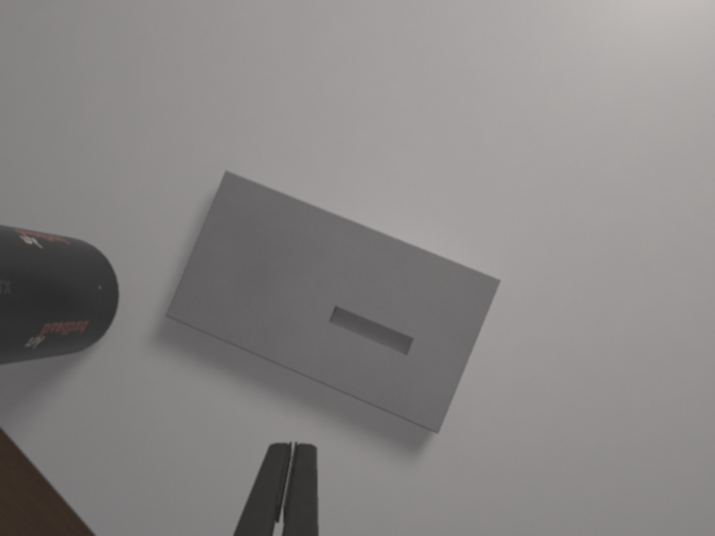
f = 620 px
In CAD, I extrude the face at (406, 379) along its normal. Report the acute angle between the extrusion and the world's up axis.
0 deg
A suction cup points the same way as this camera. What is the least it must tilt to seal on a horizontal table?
6 deg
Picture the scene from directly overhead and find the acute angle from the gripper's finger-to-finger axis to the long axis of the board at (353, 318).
20 deg
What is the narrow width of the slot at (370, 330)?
0.8 centimetres
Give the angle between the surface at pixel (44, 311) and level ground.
90 deg
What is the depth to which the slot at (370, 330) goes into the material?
0.6 centimetres
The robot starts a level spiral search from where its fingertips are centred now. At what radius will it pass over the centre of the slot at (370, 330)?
2.9 centimetres
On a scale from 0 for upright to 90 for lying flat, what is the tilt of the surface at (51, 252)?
0 deg
